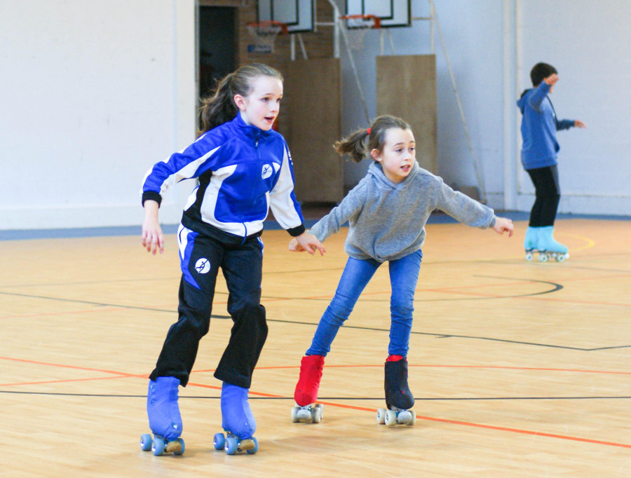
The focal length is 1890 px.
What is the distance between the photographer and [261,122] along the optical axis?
547 cm

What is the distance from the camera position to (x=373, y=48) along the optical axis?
96.6 feet

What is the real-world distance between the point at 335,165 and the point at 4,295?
1618cm

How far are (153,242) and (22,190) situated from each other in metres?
17.3

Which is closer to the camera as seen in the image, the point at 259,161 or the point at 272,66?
the point at 259,161

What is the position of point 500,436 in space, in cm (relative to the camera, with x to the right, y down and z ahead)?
(53, 56, 538)

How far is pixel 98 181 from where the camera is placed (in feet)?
75.0

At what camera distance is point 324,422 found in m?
5.85

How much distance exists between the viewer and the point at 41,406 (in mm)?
6166

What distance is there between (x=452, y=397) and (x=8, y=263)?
9.61 meters

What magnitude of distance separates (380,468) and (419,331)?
4.33m

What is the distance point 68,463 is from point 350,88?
25429 millimetres

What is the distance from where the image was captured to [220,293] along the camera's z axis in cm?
1229

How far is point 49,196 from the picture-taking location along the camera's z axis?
73.4ft

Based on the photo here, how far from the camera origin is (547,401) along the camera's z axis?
6247mm

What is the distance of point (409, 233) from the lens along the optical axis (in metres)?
6.16

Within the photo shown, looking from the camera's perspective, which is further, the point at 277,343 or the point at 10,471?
the point at 277,343

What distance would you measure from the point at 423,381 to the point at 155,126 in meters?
16.6

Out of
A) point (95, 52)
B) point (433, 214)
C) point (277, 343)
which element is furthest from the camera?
point (433, 214)

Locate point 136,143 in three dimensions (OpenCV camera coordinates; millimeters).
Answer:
(-2193, -1171, 23119)

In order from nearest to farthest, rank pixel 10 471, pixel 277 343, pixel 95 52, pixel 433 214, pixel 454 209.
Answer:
pixel 10 471 < pixel 454 209 < pixel 277 343 < pixel 95 52 < pixel 433 214

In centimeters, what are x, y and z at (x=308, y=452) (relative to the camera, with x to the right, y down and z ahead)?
(-2, 58, 517)

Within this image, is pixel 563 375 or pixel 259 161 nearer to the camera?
pixel 259 161
